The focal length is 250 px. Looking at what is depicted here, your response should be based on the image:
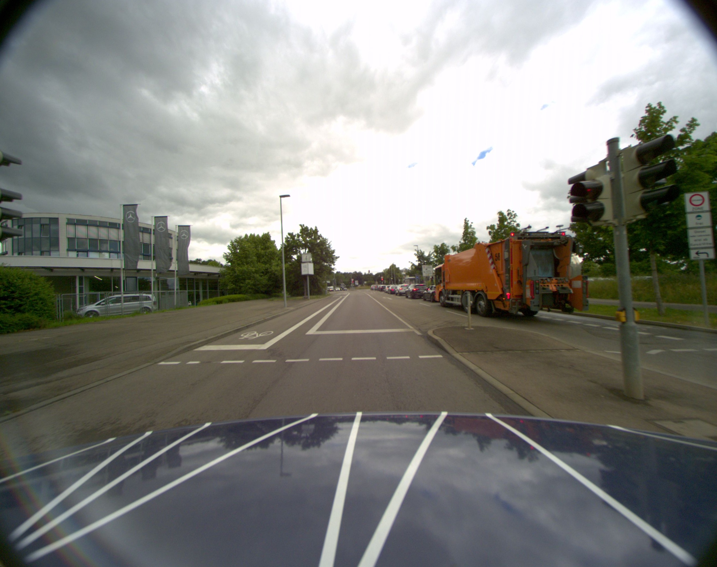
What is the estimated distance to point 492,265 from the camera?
10371mm

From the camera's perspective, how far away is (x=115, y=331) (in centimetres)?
1079

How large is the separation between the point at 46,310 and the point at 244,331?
448 inches

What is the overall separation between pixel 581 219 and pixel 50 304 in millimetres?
20582

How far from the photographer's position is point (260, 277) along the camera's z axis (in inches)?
1438

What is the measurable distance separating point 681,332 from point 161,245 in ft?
93.5

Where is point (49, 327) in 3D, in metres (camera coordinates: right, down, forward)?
(-14.58, 1.91, 11.84)

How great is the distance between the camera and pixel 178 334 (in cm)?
915

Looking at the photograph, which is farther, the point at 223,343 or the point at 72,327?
the point at 72,327

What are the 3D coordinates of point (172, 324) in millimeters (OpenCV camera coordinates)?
(-8867, 1819, 11920)

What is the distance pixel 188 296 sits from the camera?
23.4 metres

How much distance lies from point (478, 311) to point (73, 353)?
14.1 meters

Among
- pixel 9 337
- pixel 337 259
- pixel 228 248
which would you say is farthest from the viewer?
pixel 337 259

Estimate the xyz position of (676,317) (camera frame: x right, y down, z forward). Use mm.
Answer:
(12038, 1181, 9586)

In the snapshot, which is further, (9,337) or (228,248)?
(228,248)

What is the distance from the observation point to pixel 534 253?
943cm

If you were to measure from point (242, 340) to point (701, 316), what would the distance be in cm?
1657

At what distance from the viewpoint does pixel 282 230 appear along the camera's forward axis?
59.1ft

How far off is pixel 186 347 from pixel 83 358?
2.28m

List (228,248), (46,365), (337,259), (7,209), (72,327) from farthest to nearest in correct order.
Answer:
1. (337,259)
2. (228,248)
3. (72,327)
4. (46,365)
5. (7,209)

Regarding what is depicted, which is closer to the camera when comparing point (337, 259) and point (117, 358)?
point (117, 358)

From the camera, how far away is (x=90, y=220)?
1333 inches

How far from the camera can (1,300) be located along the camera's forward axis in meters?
10.9
